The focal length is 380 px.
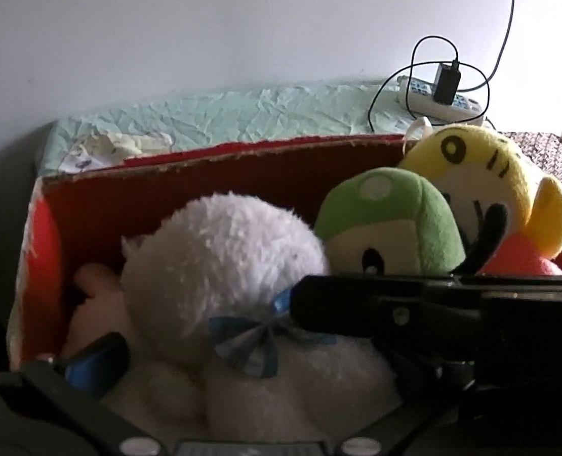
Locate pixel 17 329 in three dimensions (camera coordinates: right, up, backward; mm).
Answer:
(-92, -35, -106)

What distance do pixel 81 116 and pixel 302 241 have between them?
50.9cm

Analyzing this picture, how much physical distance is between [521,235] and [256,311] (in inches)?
6.06

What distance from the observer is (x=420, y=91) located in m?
0.607

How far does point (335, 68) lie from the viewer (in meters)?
0.639

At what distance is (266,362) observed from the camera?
101 mm

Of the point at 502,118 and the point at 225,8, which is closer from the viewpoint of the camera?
the point at 225,8

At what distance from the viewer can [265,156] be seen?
211 mm

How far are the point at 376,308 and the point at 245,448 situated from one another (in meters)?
0.051

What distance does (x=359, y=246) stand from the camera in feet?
0.492

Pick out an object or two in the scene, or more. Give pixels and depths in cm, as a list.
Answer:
- blue bow [259,347]: 10.2 cm
- pale green bedsheet [240,117]: 51.7 cm
- pink shirt [521,257]: 16.8 cm
- red cardboard box [190,168]: 19.6 cm

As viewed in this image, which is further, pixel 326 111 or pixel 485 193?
pixel 326 111

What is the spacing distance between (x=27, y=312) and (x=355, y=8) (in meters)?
0.655

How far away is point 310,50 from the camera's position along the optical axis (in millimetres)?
596

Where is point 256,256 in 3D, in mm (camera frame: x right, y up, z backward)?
(-7, -8, -105)

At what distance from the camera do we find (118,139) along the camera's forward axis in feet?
1.416

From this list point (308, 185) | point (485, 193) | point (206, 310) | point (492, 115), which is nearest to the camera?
point (206, 310)

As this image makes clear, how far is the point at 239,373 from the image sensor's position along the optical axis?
0.330ft
